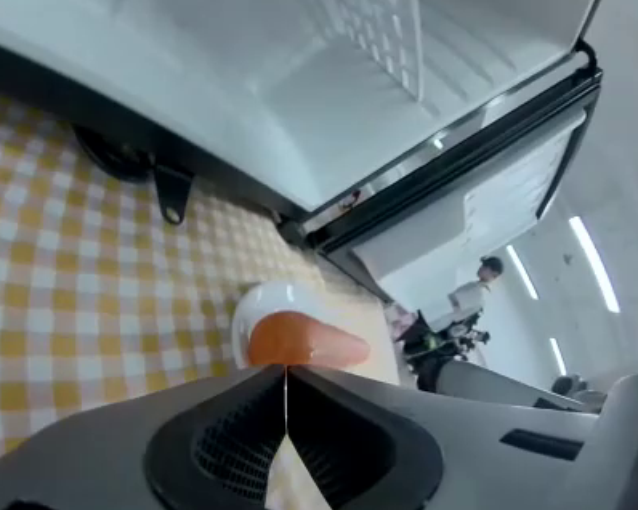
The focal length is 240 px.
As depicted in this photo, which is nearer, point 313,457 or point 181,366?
point 313,457

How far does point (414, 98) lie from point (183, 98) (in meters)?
0.25

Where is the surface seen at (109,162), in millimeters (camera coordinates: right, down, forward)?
(-127, -58, 111)

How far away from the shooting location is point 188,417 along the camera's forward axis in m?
0.06

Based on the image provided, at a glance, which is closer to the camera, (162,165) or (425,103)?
(162,165)

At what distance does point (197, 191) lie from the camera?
0.19m

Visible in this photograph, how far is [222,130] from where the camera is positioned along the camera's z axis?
14.8 cm

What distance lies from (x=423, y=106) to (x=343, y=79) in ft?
0.36

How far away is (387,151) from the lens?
0.26m

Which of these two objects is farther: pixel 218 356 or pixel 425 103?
pixel 425 103

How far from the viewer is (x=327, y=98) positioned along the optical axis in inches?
11.10

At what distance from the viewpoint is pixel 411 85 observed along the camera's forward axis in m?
0.23

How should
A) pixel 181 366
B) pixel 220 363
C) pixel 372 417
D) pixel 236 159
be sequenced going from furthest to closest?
pixel 236 159 > pixel 220 363 > pixel 181 366 > pixel 372 417

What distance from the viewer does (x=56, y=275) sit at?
0.229 ft

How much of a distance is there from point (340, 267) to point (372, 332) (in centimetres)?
18.3

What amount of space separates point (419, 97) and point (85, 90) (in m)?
0.29

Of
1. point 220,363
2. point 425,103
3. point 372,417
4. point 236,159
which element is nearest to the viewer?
point 372,417

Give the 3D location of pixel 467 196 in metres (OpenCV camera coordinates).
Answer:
(0.177, -0.067, 0.269)

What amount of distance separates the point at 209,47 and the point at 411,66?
228 mm

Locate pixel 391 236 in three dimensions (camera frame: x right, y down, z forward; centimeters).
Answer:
(8.8, -2.2, 29.4)

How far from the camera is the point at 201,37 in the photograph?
19.8 centimetres

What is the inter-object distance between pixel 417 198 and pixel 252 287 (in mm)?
199

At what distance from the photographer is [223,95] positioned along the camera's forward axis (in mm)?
181
